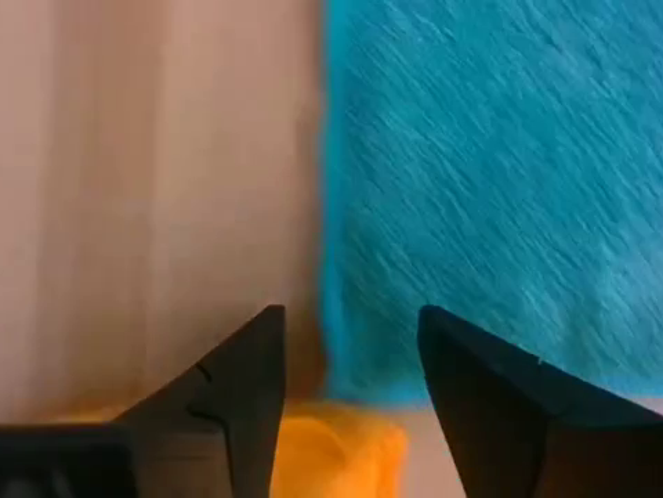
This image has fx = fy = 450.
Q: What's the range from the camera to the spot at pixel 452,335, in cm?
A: 9.0 centimeters
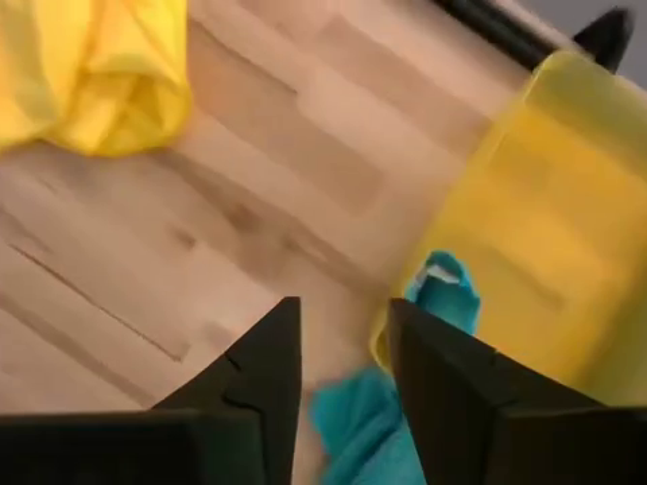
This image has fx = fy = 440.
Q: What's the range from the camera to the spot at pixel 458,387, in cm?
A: 7.0 centimeters
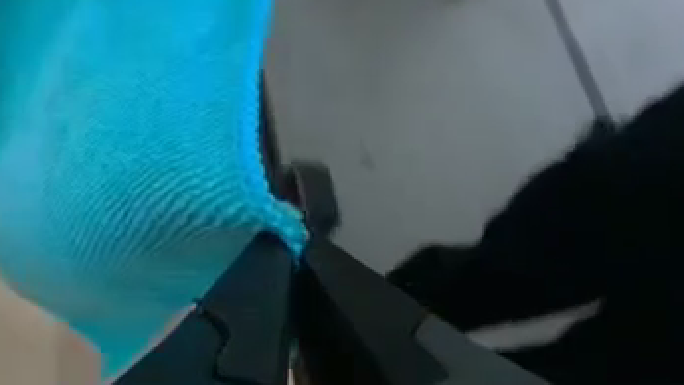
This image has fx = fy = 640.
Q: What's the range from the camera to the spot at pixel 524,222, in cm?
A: 89.0 centimeters
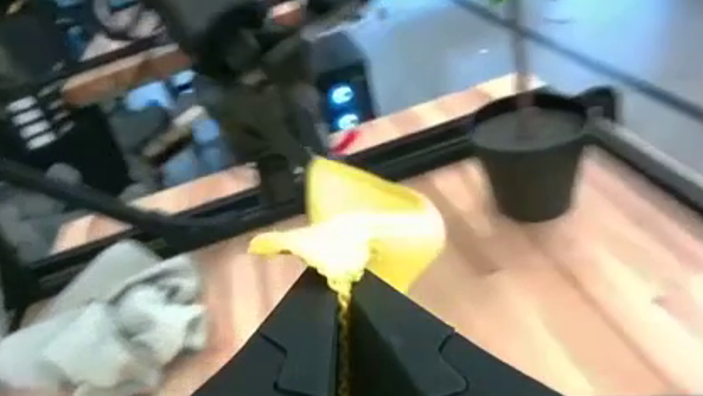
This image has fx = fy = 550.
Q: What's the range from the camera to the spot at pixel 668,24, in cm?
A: 296.1 centimeters
